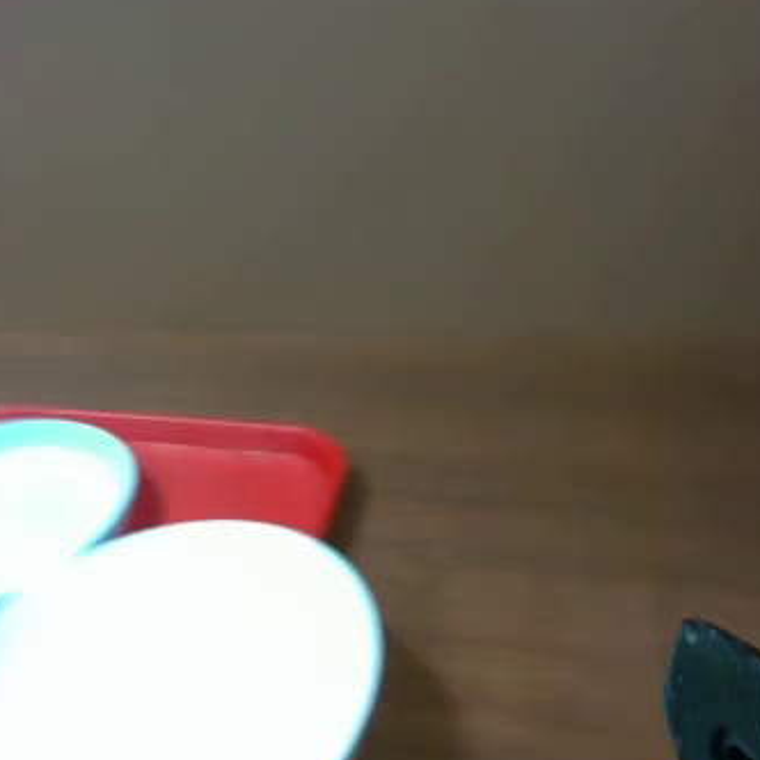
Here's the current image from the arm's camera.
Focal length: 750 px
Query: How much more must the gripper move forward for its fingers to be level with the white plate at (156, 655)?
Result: 17.3 centimeters
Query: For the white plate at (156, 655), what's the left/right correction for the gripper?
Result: left 6.8 centimeters
